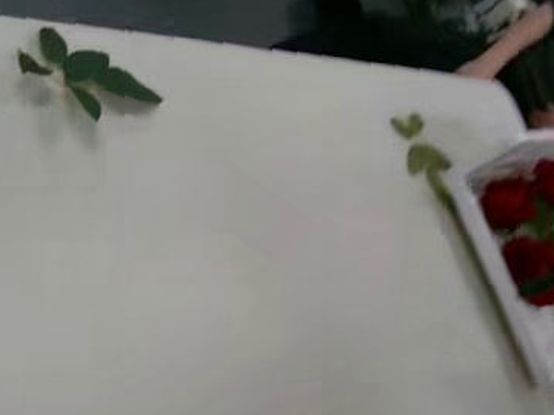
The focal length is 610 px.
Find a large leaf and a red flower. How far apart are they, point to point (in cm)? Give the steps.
Large leaf: at (117, 80), depth: about 54.6 cm
Red flower: at (502, 203), depth: about 85.1 cm
Gap across the image: about 51.1 cm
Depth gap = 85.1 - 54.6 = 30.5 cm
Total distance = sqrt(gap across the image^2 + depth gap^2) = sqrt(51.1^2 + 30.5^2) = 59.5 cm
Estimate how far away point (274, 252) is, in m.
0.602
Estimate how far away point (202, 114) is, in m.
0.609
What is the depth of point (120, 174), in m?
0.522
